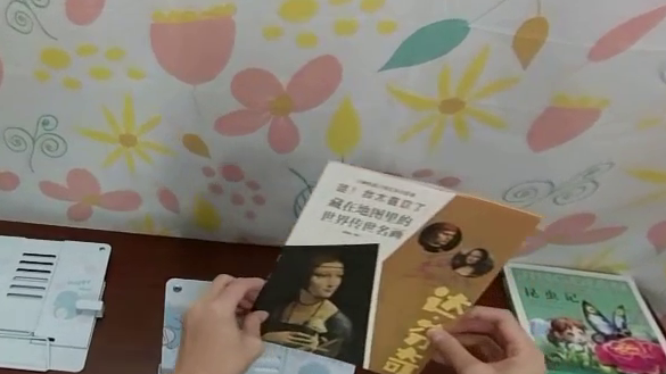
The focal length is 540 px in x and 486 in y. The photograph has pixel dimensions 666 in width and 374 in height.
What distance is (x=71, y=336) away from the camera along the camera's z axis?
2.070 ft

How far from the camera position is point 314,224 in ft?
1.667

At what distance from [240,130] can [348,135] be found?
128mm

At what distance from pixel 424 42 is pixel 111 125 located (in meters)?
0.354

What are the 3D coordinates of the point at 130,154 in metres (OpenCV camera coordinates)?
(-0.254, -0.050, 0.665)

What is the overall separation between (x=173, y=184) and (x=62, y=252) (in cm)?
21.3

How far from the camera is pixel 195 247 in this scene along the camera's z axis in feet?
2.690

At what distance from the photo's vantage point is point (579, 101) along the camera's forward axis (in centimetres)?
62.0

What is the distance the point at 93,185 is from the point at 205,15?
327 mm

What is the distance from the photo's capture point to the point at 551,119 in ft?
2.103

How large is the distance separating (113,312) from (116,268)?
90mm

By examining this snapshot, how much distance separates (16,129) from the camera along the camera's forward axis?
2.080ft

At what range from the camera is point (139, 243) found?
31.01 inches

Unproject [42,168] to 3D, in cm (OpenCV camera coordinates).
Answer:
(-39.4, -3.4, 68.5)

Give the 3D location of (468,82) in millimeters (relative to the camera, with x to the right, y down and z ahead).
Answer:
(126, -114, 618)

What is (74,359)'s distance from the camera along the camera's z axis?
1.991 ft

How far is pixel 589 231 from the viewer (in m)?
0.827
